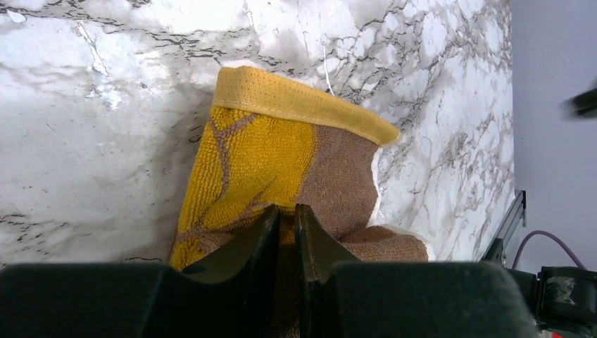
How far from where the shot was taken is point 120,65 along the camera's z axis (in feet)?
0.364

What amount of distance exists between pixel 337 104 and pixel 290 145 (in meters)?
0.031

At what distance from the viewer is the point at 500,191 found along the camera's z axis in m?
0.555

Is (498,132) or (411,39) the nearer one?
(411,39)

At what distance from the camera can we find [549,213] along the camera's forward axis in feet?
2.182

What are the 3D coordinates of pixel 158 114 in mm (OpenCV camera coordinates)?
(-57, -23, 122)

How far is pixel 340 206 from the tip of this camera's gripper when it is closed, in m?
0.041

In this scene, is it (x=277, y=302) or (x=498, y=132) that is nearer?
(x=277, y=302)

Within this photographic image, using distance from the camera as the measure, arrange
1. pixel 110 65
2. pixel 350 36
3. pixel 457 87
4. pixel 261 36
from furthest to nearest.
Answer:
pixel 457 87 > pixel 350 36 > pixel 261 36 > pixel 110 65

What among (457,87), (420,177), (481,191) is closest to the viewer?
(420,177)

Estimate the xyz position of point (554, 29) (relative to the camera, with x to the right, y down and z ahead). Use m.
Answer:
(0.463, -0.262, 0.553)

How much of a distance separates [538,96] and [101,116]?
2.420 feet

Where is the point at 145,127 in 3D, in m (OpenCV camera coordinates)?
(-0.061, -0.017, 0.118)

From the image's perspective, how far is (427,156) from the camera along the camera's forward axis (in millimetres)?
313

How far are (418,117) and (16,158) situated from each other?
28.9cm

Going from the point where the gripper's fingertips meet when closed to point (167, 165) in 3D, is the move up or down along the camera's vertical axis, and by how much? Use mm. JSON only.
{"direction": "up", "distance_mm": 21}

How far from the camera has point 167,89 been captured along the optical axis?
124 mm

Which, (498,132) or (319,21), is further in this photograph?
(498,132)

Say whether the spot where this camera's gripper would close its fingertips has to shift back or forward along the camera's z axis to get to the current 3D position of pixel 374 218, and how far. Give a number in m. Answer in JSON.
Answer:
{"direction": "forward", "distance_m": 0.094}

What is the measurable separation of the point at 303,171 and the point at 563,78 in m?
0.660

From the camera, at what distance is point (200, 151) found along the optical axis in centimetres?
11.4

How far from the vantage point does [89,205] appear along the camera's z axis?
0.106 metres

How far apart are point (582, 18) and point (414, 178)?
1.717 ft

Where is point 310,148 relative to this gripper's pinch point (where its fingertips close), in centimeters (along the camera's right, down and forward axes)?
(1.2, -3.0, 0.4)

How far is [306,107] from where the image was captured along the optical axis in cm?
13.6

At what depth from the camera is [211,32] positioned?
13.6cm

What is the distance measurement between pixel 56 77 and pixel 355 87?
0.171 meters
